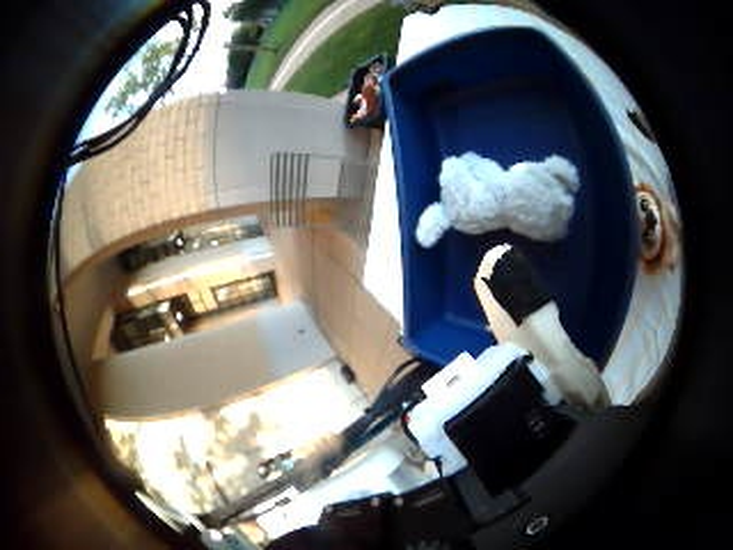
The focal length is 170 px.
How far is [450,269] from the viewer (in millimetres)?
251

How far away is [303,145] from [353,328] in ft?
7.055

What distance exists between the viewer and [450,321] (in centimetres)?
25.8

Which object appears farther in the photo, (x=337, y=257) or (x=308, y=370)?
(x=308, y=370)

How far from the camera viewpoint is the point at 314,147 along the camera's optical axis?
3.488 ft

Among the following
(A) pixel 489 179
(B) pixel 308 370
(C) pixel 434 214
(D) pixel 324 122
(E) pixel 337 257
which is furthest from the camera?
(B) pixel 308 370

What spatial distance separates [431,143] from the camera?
0.653ft

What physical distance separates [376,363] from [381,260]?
207.8 centimetres

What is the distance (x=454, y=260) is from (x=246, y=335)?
4395 mm

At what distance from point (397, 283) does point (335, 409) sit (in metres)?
3.143

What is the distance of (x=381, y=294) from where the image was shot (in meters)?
0.407

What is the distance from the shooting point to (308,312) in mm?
4110

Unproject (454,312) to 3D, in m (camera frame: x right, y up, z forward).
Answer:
(0.147, -0.069, 0.259)

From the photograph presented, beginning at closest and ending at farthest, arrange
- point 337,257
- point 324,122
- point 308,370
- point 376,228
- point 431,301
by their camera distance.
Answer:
1. point 431,301
2. point 376,228
3. point 324,122
4. point 337,257
5. point 308,370

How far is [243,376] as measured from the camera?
2.530 metres

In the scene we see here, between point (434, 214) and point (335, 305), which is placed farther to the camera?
point (335, 305)

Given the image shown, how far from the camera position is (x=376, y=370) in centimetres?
211.4

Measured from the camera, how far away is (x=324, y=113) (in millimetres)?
965

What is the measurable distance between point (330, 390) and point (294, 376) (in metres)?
0.731

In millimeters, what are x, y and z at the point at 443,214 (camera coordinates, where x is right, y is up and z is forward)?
(85, 60, 172)

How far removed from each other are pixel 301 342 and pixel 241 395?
1.612m

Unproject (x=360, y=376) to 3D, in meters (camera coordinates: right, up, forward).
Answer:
(-0.057, -1.770, 2.602)

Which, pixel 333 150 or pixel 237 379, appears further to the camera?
pixel 237 379
